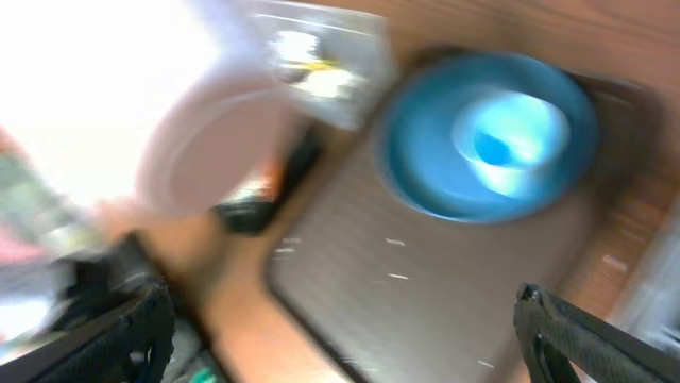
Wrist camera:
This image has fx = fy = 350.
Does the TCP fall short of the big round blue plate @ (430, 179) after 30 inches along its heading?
No
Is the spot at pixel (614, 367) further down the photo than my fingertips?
Yes
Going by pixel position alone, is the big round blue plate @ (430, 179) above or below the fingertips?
Above
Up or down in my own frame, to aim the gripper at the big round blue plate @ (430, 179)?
Down
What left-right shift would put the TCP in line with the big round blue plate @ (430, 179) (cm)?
Right 10.8 centimetres
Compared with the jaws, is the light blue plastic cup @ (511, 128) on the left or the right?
Right
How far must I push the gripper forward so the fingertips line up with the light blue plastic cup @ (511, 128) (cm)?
25.1 centimetres
